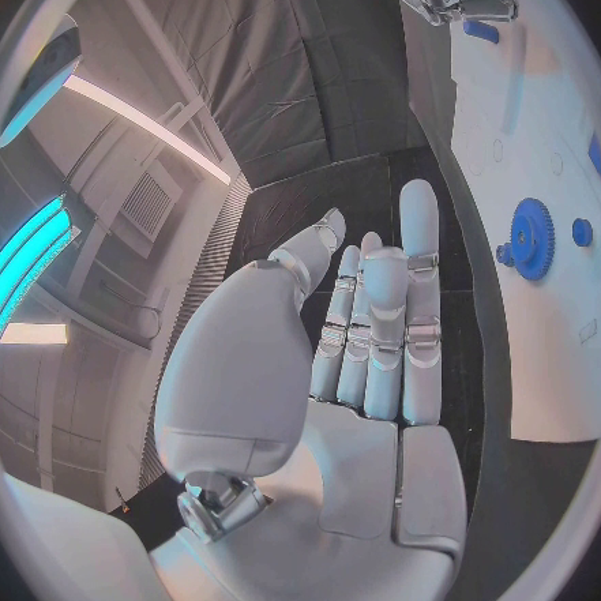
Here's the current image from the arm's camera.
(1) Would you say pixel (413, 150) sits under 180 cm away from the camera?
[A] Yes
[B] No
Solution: A
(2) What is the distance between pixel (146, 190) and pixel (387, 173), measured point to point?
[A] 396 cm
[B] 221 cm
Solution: B
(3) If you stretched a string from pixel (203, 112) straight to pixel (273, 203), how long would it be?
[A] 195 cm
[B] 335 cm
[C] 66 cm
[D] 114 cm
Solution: A
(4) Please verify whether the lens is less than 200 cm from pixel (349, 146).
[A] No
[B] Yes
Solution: B
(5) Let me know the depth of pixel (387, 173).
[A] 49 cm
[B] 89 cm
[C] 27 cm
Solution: B
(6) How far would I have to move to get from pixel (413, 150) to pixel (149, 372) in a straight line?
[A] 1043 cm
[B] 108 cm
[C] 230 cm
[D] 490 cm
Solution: C
